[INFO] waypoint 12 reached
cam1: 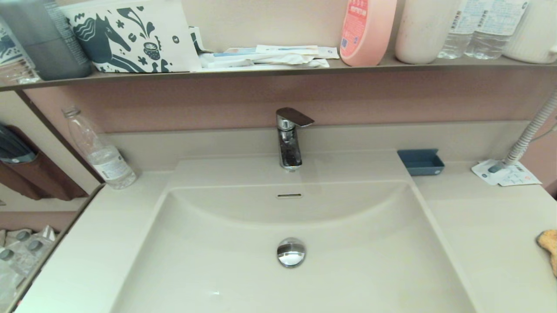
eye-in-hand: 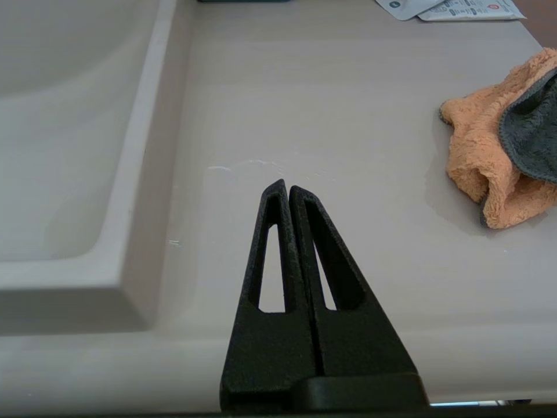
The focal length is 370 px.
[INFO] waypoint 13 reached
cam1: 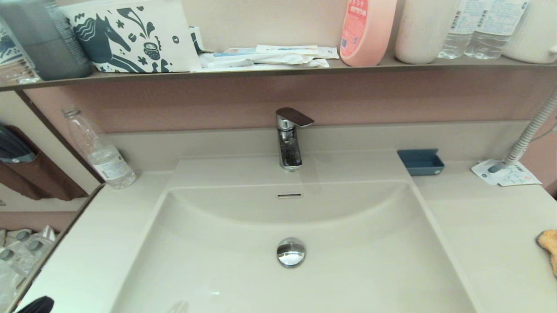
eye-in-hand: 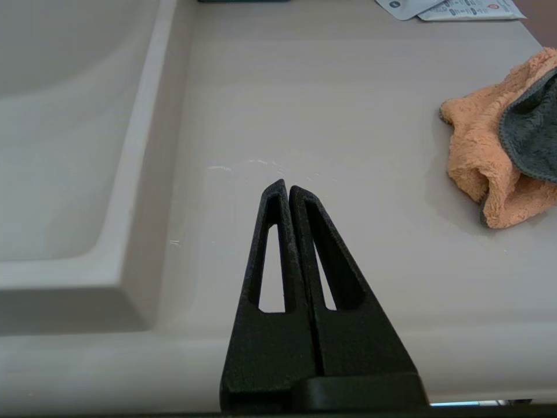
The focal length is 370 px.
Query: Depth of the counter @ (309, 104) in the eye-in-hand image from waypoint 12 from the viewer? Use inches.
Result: ~13 inches
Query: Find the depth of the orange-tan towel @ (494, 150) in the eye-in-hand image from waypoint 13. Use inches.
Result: ~10 inches
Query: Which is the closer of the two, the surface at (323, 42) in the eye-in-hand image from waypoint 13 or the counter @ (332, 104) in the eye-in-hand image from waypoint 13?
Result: the counter @ (332, 104) in the eye-in-hand image from waypoint 13
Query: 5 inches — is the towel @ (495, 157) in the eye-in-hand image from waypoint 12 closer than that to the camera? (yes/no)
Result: no
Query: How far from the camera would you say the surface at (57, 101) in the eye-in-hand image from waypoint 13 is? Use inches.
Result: ~15 inches
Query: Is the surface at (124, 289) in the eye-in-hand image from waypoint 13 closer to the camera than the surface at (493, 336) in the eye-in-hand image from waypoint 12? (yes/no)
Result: yes
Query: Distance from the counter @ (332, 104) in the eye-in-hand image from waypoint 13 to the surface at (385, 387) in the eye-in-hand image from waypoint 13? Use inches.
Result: ~12 inches
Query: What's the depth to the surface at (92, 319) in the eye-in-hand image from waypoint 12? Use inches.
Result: ~8 inches
